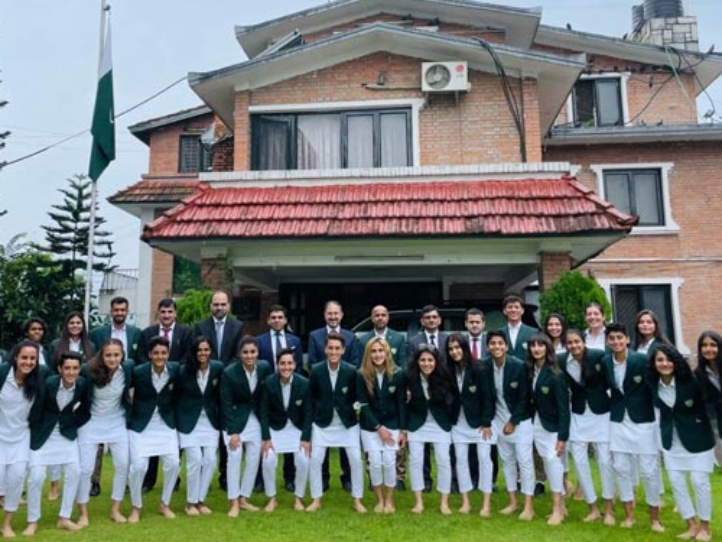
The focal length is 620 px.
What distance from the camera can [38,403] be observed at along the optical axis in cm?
556

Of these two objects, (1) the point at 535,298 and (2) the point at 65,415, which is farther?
(1) the point at 535,298

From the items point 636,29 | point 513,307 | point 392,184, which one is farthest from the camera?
point 636,29

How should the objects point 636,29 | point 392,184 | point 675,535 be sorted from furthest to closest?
point 636,29
point 392,184
point 675,535

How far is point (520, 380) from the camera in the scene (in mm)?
6215

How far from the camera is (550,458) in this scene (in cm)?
604

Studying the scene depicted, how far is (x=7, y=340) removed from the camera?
56.2ft

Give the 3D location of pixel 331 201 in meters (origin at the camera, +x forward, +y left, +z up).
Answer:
(10.00, 0.49, 1.12)

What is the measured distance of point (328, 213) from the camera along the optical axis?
963 centimetres

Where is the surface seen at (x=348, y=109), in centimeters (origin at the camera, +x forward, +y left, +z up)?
(1168, 24, 305)

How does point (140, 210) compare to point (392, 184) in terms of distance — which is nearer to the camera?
point (392, 184)

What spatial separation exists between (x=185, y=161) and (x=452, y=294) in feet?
34.0

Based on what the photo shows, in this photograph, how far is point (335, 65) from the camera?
11826 millimetres

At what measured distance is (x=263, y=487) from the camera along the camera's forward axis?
7.06 metres

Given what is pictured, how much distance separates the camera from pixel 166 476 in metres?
6.02

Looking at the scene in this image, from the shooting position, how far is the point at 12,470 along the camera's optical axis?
5.43 meters

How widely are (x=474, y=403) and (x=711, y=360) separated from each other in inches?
83.6

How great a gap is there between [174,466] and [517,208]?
6016mm

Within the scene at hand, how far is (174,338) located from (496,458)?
13.5 ft

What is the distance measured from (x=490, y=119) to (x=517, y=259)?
320cm

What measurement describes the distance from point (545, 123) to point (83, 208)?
82.2ft

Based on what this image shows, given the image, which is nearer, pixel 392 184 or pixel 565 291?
pixel 565 291

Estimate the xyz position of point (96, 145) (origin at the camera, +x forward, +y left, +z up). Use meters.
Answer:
(10.23, 4.46, 2.11)
